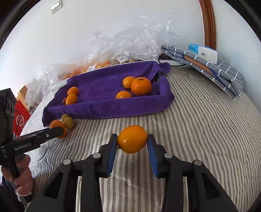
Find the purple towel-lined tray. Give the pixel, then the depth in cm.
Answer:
[104, 107], 18.2 cm

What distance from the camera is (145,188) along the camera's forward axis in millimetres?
95

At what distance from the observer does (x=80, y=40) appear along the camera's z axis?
0.393m

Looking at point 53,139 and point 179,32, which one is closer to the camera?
point 53,139

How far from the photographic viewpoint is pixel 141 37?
0.322 m

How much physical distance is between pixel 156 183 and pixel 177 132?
8.5 centimetres

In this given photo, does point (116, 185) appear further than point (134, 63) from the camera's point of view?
No

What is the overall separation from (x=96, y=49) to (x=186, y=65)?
0.417 metres

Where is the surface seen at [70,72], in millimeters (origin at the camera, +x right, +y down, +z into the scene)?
(-330, -204, 438)

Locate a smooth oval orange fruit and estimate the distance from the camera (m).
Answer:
[132,139], 0.104 m

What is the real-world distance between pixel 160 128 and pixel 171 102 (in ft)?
0.212

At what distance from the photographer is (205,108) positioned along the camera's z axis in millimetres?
165

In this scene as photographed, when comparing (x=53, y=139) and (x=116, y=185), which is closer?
(x=116, y=185)

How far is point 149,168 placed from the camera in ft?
0.375

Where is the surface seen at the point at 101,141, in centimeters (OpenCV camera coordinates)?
(-5.2, 5.3, 16.0)

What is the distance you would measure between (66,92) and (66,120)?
0.167 m

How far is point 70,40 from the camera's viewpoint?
0.384 m

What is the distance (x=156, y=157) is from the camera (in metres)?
0.077

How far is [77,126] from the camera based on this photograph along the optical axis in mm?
198
